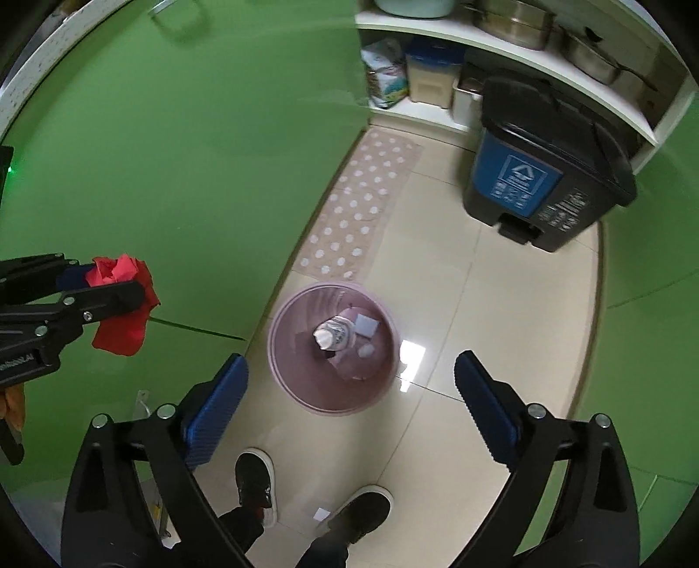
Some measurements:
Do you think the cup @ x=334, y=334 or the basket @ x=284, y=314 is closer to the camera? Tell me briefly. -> That would be the basket.
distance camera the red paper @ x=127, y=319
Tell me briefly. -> Approximately 11.2 cm.
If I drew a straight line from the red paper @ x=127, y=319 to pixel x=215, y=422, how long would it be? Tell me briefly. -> Estimated: 9.0 cm.
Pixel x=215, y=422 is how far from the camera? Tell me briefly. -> 7.7 cm.
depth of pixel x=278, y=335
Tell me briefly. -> The depth is 42.7 cm.
